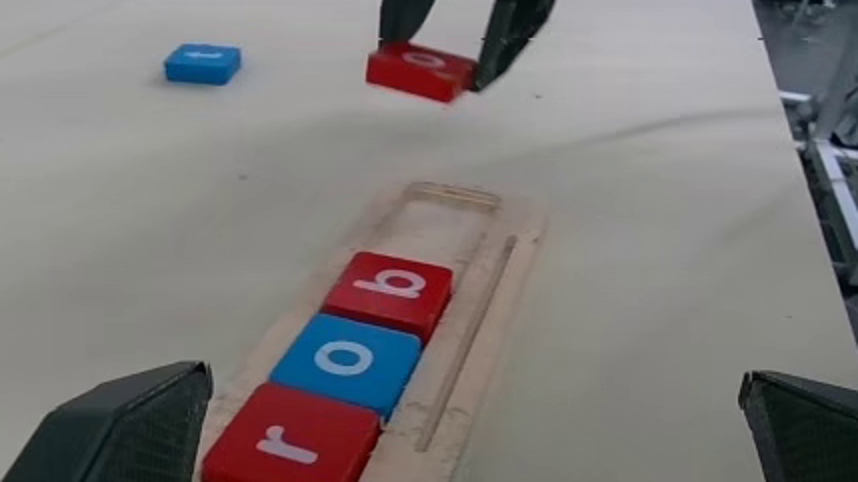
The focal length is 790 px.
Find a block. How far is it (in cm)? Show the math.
Location: (347, 361)
Edges: (293, 342), (406, 378)
Apparent size = √((406 - 293)² + (378 - 342)²) = 119 px
Actual size ≈ 3.3 cm
Distance = focal length × actual size / apparent size = 790 × 3.3 / 119 = 21.9 cm
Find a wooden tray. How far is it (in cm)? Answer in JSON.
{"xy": [479, 233], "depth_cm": 28.2}
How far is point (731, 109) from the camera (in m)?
0.400
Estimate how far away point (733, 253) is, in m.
0.286
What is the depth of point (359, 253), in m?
0.251
